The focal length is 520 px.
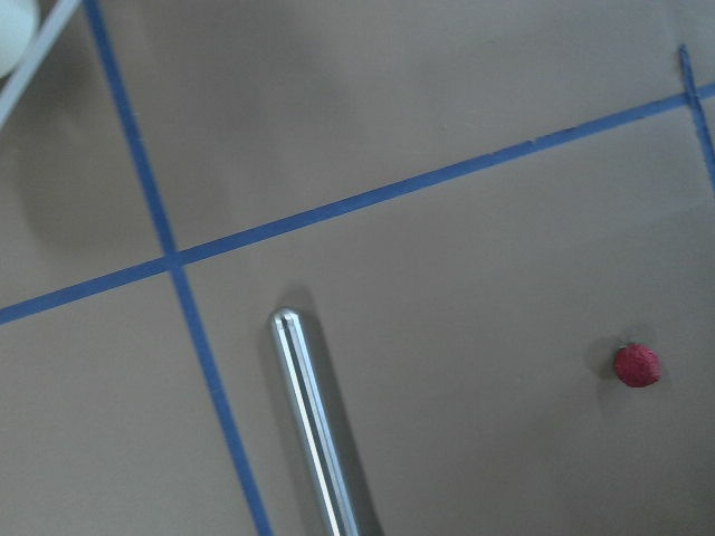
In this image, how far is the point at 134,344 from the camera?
346mm

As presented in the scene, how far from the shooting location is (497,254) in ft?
1.23

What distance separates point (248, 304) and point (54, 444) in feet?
0.51

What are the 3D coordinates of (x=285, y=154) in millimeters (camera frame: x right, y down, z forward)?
(-50, -80, 356)

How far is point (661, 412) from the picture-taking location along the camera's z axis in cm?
39.1

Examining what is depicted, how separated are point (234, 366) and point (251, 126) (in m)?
0.16

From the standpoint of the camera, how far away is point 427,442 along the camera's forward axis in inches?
14.58

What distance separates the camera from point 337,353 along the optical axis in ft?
1.19

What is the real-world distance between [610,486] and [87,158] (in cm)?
43.8

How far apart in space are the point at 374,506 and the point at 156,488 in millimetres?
149

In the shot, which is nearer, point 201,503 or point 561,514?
point 201,503

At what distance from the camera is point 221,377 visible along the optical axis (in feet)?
1.16

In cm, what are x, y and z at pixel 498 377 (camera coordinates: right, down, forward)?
(10.2, 7.7, 37.6)

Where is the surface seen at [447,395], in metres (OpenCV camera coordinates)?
(0.064, 0.089, 0.372)

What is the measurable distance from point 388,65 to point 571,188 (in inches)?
6.28

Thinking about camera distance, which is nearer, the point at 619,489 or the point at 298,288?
the point at 298,288

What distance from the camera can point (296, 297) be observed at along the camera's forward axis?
0.36 meters

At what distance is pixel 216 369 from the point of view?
0.35m

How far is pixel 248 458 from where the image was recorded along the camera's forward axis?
0.36m

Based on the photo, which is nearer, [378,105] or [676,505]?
[378,105]

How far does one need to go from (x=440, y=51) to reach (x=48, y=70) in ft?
0.86
